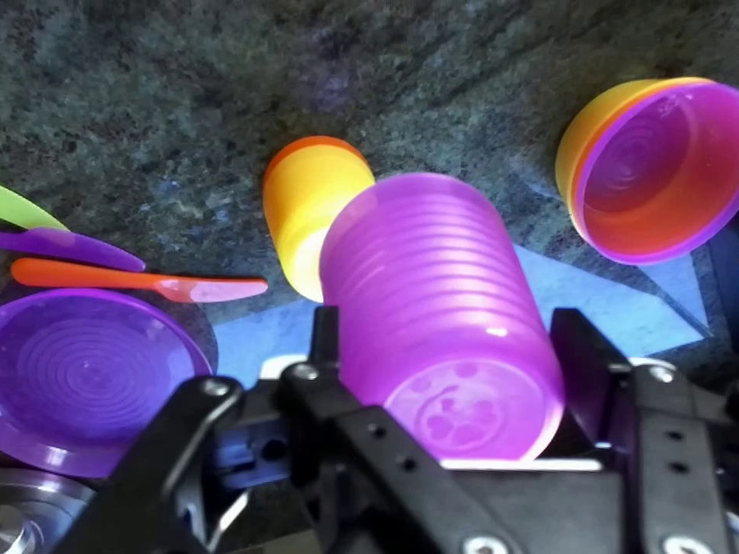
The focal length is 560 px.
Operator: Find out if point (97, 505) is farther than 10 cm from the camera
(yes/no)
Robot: no
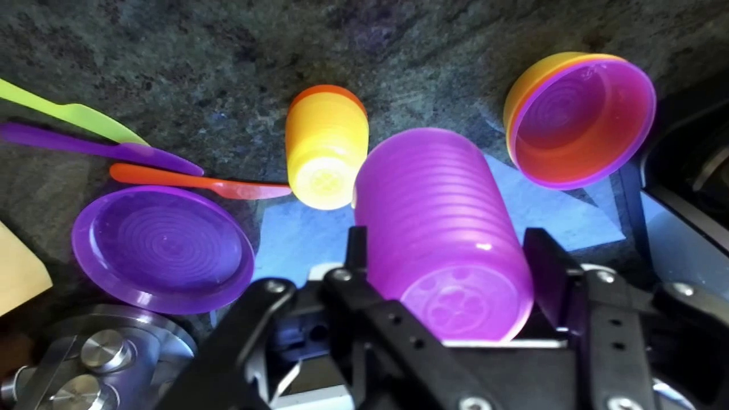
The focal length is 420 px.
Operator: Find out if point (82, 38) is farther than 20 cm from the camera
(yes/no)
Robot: yes
